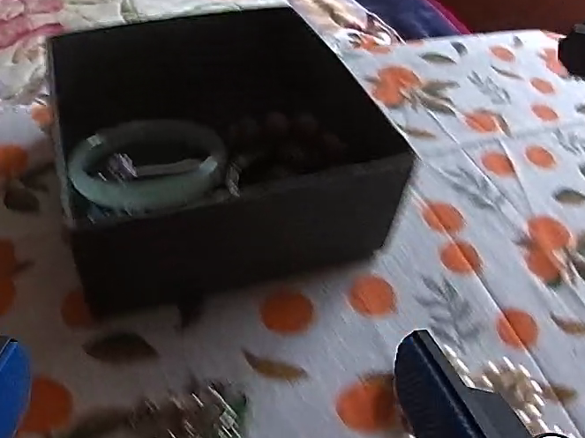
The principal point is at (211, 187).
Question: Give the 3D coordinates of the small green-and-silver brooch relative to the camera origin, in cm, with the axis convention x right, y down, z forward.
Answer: -0.7, 7.7, 17.5

